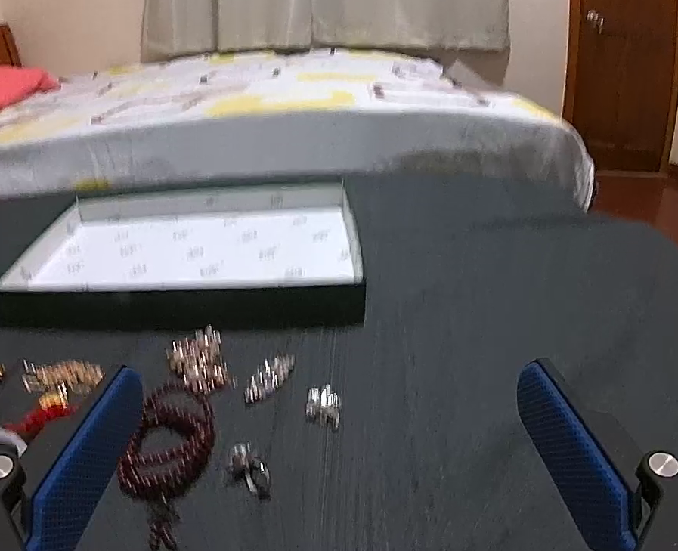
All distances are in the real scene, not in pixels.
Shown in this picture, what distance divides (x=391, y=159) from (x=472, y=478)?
0.548 m

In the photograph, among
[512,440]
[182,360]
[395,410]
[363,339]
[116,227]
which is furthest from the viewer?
[116,227]

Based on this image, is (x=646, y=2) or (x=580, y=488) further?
(x=646, y=2)

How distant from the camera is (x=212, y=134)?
2.226ft

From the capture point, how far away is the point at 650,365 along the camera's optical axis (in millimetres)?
279

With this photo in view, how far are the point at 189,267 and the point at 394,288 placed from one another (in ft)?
0.611

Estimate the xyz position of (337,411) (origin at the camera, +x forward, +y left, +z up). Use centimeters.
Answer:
(26.2, 0.1, -7.9)

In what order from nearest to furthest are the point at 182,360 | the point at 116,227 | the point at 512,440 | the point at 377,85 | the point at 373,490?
1. the point at 373,490
2. the point at 512,440
3. the point at 182,360
4. the point at 116,227
5. the point at 377,85

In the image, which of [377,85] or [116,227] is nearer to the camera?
[116,227]

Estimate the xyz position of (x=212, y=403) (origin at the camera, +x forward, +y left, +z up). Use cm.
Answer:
(27.3, 7.8, -8.0)

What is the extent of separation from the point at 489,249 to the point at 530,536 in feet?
0.973

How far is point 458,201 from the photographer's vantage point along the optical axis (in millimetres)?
546

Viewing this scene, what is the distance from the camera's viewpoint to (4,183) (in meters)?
0.693

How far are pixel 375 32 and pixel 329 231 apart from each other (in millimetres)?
1654

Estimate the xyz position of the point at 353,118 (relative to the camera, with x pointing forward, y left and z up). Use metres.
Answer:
(0.671, -0.022, 0.236)

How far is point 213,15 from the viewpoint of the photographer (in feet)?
5.798

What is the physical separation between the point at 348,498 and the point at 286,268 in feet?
0.760

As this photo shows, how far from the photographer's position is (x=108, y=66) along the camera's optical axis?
6.218 feet

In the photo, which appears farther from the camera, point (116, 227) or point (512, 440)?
point (116, 227)

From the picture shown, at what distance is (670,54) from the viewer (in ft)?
6.107

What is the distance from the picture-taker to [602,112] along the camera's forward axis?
6.692 feet

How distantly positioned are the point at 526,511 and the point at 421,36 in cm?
198.4

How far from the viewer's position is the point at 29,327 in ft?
1.075
